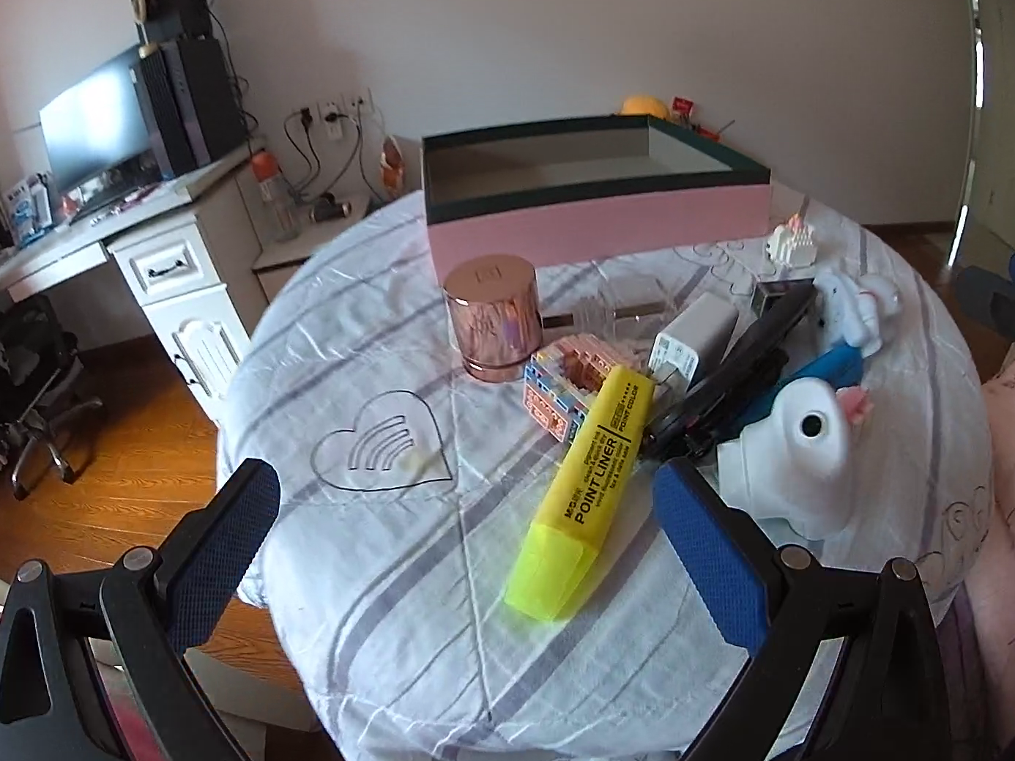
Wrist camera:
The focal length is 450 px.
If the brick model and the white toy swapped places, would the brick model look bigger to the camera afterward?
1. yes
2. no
1
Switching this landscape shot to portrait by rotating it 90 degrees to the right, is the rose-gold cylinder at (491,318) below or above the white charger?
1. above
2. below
1
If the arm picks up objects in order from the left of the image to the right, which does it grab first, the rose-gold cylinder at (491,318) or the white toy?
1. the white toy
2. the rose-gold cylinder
2
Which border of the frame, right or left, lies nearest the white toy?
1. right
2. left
1
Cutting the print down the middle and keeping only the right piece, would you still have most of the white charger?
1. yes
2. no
1
